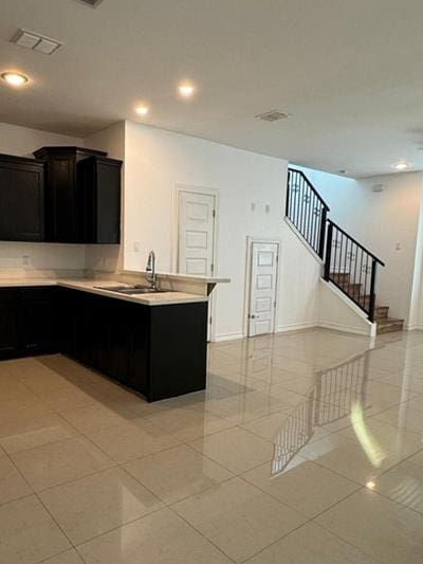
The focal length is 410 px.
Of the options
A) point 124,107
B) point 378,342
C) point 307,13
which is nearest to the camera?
point 307,13

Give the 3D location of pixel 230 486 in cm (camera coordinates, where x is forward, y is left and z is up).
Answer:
(236, -11, -122)

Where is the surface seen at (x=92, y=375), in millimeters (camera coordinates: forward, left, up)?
(4403, 1336, -1048)

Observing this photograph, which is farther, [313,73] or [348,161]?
[348,161]

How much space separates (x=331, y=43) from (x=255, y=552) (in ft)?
11.4

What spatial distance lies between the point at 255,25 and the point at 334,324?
5932 mm

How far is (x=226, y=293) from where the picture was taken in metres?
6.47

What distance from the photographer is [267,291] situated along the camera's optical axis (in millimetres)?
7098

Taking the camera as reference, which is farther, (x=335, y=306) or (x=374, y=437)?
(x=335, y=306)

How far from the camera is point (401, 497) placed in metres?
2.37

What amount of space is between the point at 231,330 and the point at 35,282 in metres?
3.09

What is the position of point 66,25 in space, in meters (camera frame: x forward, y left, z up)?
(2.99, 1.06, 1.84)

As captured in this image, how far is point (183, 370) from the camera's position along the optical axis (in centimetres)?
385

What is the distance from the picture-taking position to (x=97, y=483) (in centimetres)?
231

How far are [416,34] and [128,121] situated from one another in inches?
128

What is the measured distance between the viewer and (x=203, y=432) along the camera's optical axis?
10.1 ft

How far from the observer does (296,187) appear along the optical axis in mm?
8170

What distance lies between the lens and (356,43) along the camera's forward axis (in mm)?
3293

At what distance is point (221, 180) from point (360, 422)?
13.5 feet

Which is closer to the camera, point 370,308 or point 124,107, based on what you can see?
point 124,107

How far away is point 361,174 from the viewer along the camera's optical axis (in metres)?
8.39

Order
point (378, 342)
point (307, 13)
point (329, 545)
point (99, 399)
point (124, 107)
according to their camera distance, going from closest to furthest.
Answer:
1. point (329, 545)
2. point (307, 13)
3. point (99, 399)
4. point (124, 107)
5. point (378, 342)

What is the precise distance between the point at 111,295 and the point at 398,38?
3.16 meters
